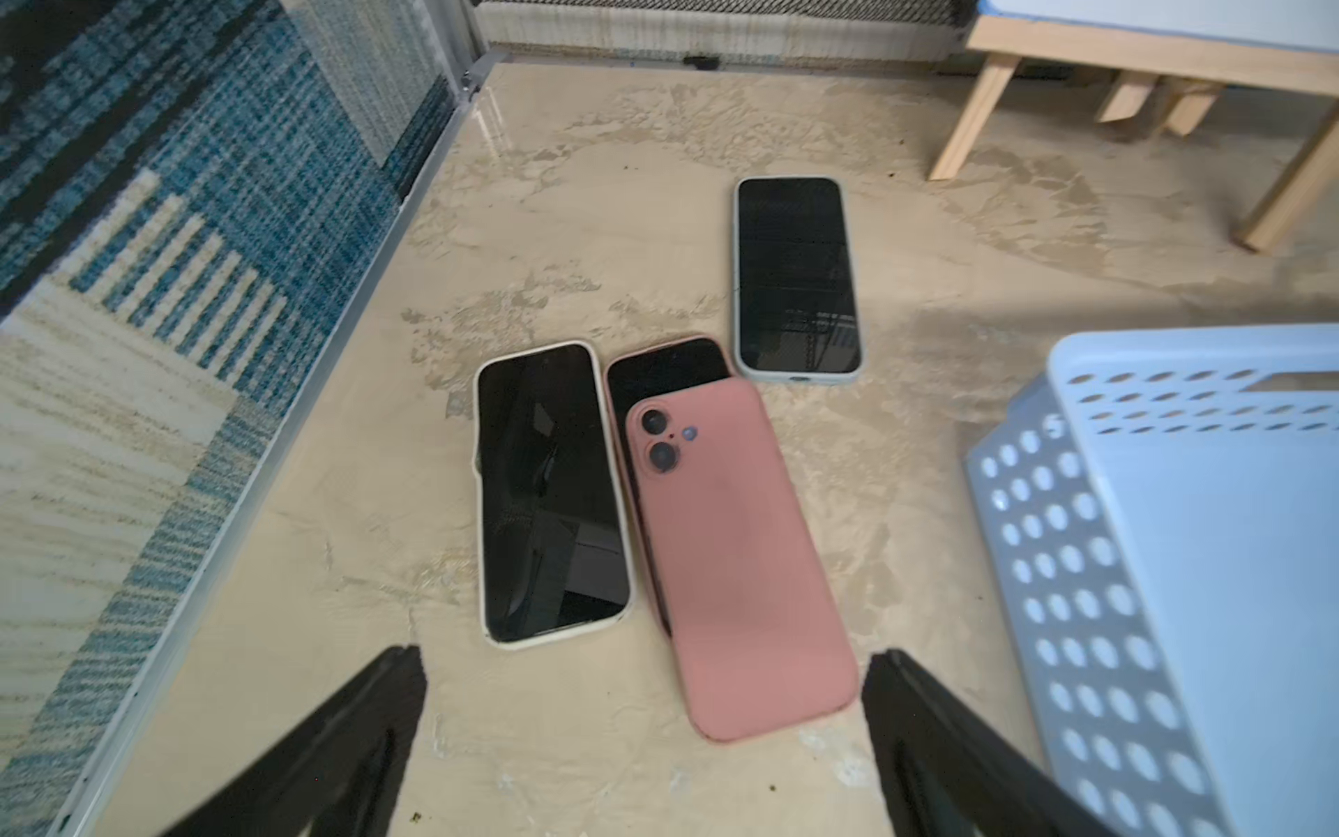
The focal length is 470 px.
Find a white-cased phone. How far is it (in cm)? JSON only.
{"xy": [551, 492], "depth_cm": 24.8}
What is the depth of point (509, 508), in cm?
24.6
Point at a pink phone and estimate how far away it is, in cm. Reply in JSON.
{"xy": [737, 565], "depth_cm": 21.7}
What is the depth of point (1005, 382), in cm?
26.0
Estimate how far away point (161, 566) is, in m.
0.273
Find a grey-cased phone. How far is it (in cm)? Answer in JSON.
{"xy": [797, 275], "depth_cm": 28.7}
